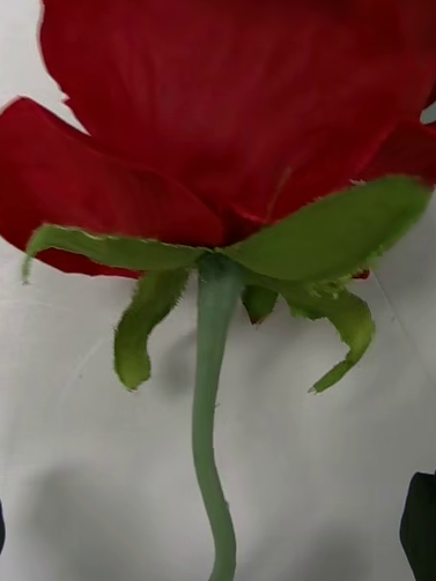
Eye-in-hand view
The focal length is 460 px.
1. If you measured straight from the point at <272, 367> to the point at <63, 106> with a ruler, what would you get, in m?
approximately 0.097 m
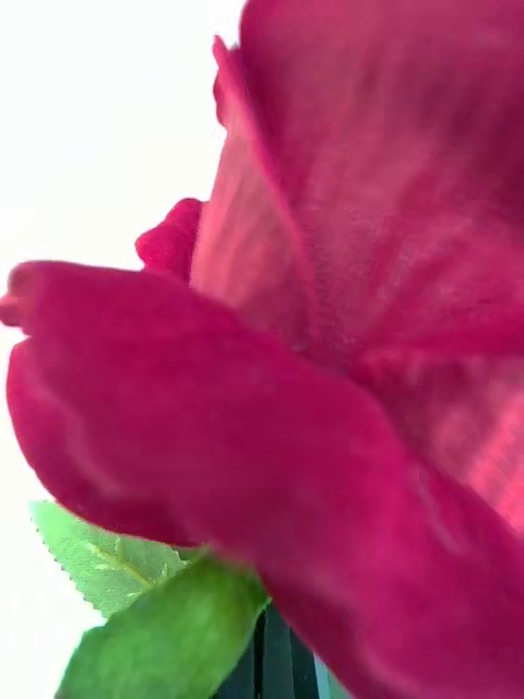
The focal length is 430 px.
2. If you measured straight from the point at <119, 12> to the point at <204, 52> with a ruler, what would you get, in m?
approximately 0.041 m
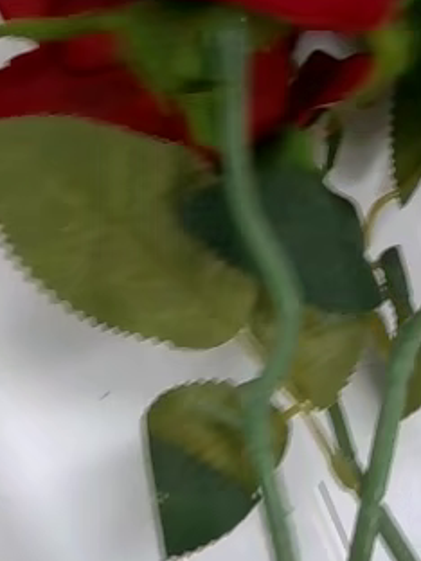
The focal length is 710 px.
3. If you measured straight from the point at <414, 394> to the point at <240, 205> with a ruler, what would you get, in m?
approximately 0.098 m
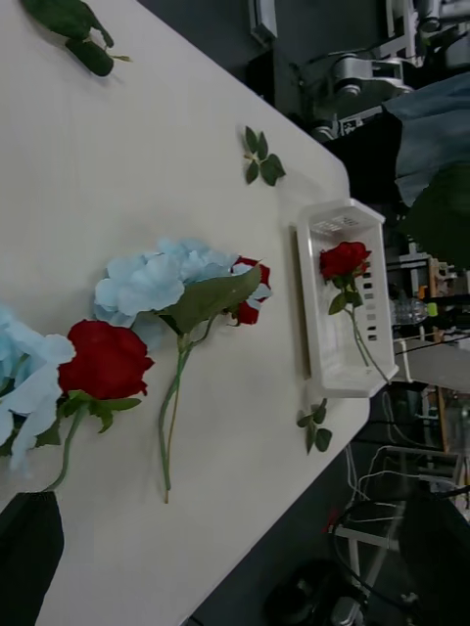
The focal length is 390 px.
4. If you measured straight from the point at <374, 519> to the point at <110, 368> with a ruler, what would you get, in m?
approximately 3.130 m
